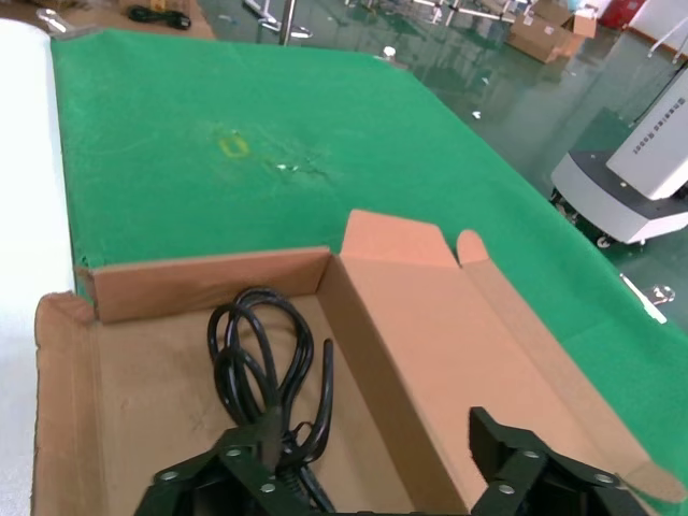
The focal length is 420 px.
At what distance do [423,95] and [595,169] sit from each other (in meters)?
1.67

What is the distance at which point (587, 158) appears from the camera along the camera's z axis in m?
2.10

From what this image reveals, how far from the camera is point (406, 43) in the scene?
11.820 ft

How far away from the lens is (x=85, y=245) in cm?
34.7

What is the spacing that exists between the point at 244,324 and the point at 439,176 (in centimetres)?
37.0

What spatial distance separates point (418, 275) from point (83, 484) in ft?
0.98

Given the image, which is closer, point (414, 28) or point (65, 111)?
point (65, 111)

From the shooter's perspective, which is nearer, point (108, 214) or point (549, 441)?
point (549, 441)

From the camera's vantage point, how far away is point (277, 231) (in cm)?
42.8

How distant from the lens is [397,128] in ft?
2.13

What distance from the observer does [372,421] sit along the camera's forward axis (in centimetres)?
31.5

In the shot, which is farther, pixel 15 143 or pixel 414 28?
pixel 414 28

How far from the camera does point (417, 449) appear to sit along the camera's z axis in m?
0.28

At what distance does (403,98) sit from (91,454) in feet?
2.23

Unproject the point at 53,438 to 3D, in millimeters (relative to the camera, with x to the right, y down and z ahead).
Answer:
(-151, 91, 214)

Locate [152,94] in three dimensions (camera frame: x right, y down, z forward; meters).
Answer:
(-0.247, -0.212, 0.530)

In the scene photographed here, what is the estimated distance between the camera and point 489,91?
3.32m
